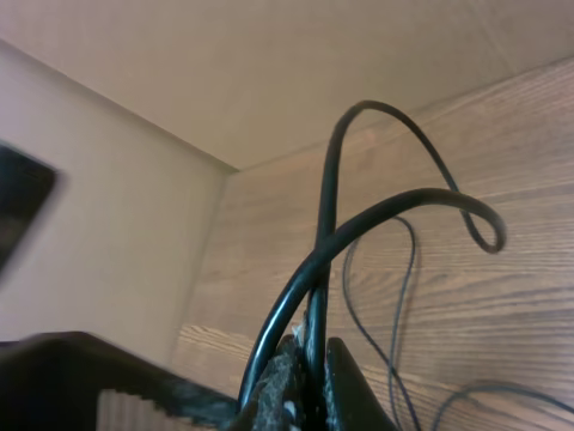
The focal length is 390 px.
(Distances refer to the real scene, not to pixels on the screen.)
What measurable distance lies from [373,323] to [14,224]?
44.5 cm

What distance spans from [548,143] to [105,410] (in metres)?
0.460

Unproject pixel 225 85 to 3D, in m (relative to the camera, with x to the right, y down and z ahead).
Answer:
(-0.102, -0.218, 0.660)

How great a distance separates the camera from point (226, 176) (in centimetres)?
104.0

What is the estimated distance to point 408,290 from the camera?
47.4 cm

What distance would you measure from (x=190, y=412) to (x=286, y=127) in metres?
0.639

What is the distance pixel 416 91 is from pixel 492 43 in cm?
12.7

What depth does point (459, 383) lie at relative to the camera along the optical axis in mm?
383

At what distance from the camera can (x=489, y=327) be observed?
380mm

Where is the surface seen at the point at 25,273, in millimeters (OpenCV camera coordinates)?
(-483, 108, 763)

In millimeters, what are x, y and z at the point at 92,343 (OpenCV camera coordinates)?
(-71, 47, 150)

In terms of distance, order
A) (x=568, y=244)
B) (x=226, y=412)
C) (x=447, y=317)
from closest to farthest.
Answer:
(x=226, y=412) → (x=568, y=244) → (x=447, y=317)

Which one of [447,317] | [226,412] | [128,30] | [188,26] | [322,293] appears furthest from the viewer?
[128,30]

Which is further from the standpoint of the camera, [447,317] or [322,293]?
[447,317]

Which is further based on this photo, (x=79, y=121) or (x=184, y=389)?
(x=79, y=121)

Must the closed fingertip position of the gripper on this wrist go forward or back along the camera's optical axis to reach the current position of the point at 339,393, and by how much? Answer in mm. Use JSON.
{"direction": "back", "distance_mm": 29}

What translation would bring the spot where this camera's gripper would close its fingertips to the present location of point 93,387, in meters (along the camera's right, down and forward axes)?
(-0.076, 0.026, 0.048)

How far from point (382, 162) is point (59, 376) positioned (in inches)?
20.86

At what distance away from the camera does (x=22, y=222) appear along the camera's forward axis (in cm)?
12.4

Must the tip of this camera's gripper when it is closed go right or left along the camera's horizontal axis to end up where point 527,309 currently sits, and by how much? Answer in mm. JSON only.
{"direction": "right", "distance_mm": 227}

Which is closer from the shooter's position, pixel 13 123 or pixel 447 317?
pixel 447 317

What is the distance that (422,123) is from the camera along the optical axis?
0.561 meters

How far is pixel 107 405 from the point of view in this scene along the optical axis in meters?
0.143

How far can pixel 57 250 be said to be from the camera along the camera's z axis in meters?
0.796

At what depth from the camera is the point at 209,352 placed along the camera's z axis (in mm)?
784

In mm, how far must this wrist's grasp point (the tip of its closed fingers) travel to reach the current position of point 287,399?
32

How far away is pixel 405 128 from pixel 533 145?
204 mm
